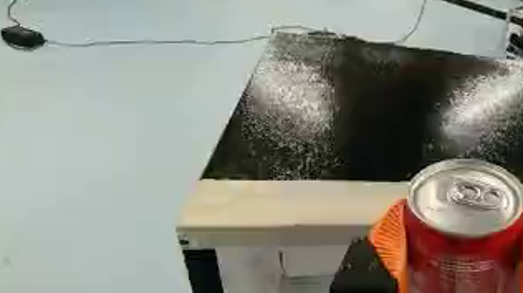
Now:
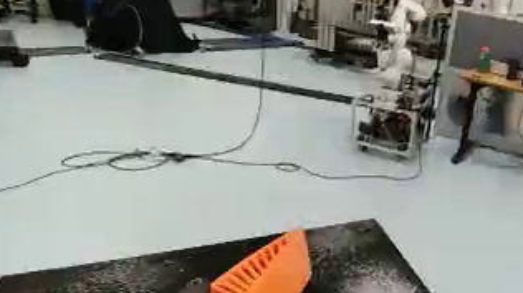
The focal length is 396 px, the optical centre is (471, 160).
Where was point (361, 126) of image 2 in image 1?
[512, 38]
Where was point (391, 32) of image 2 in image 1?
out of view
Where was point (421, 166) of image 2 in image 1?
out of view
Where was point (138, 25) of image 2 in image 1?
out of view
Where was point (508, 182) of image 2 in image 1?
out of view
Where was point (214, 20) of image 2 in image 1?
out of view
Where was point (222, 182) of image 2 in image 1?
hidden
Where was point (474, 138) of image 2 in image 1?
out of view
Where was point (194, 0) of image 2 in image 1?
out of view
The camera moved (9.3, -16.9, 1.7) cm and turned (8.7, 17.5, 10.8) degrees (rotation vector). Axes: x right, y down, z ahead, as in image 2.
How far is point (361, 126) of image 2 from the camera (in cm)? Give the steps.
In image 1: (512, 38)
Lens distortion: small
With the camera's turn undone = (512, 38) rotated by (-8.7, -17.5, -10.8) degrees = (373, 105)
Parallax in y = 105 - 126 = -21 px
Pixels from centre = 105 - 160 = -55 px
Depth = (focal length * move down - pixels from centre * move ahead) / parallax = (396 * (-16.9) - (-55) * 1.7) / (-21) = (-6692.4 - (-93.5)) / (-21) = -6598.9 / (-21) = 314.2 cm
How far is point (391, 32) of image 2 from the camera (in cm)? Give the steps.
In image 1: out of view, so can't triangulate
Depth ~ 278.6 cm
